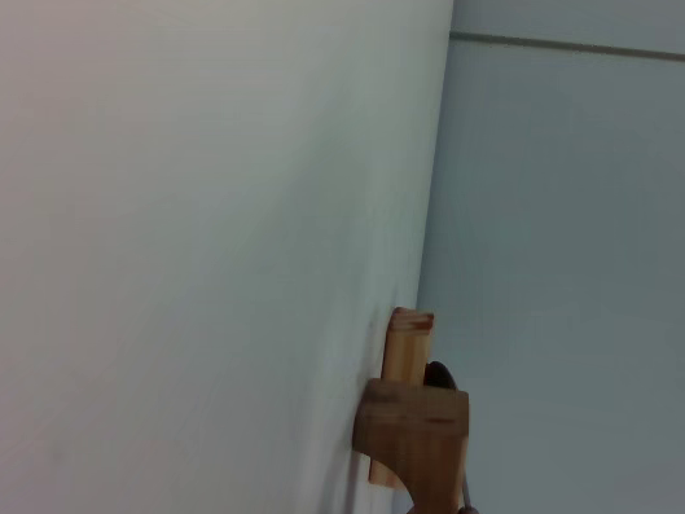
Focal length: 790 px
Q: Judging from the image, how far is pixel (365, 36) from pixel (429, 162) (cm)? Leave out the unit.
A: 29.2
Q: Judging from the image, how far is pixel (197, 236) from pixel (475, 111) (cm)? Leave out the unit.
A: 43.2
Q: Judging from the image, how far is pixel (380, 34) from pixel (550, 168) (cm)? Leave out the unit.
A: 33.9
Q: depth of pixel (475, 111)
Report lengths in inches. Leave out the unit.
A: 18.9
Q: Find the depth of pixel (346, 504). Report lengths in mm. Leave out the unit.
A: 225
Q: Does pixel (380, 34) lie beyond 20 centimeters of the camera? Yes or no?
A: No
